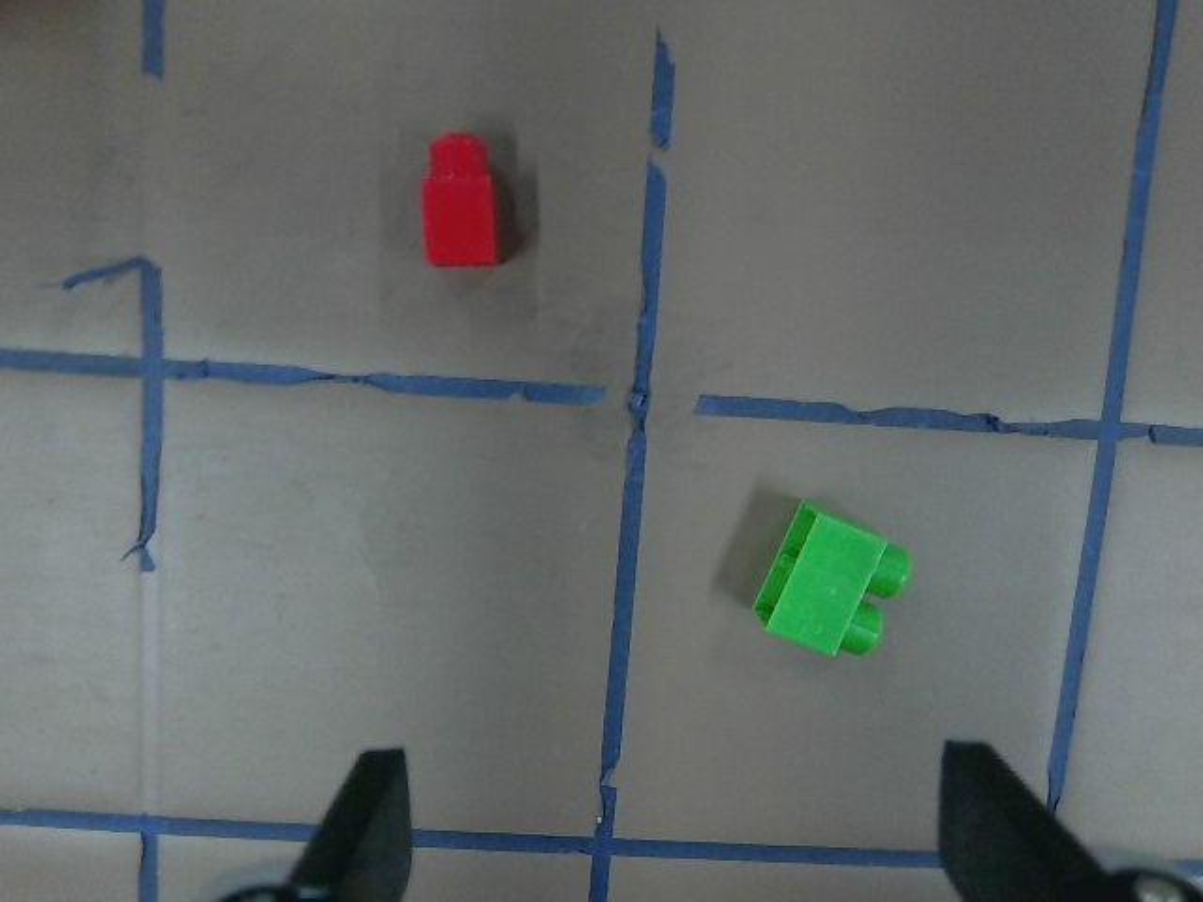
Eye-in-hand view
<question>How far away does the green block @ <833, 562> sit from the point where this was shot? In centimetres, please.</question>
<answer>41.7 centimetres</answer>
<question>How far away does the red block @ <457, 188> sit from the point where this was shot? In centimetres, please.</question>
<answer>39.0 centimetres</answer>
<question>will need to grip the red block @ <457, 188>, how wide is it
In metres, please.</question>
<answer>0.032 metres</answer>
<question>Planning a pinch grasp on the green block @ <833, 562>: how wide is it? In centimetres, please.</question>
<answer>5.6 centimetres</answer>
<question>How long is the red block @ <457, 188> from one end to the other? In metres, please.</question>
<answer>0.060 metres</answer>
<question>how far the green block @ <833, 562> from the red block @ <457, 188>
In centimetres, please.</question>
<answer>24.6 centimetres</answer>
